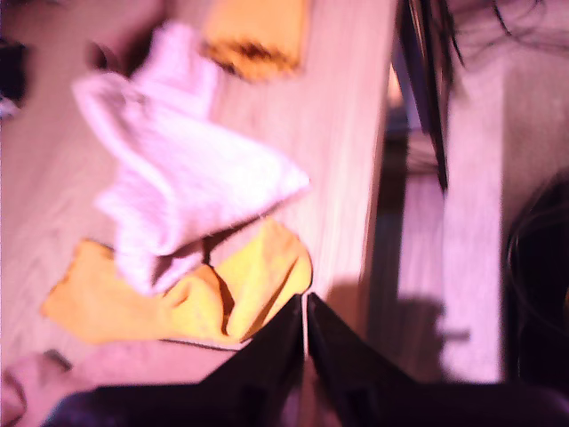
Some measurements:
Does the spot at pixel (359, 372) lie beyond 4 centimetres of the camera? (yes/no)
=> Yes.
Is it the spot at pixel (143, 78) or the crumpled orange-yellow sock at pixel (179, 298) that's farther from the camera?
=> The spot at pixel (143, 78).
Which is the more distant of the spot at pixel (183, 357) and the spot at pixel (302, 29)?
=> The spot at pixel (302, 29).
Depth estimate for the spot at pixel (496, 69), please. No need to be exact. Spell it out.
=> One hundred one centimetres.
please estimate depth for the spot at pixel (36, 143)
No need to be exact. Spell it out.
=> Forty centimetres.
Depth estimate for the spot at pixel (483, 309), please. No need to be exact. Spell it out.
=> Eighty-five centimetres.
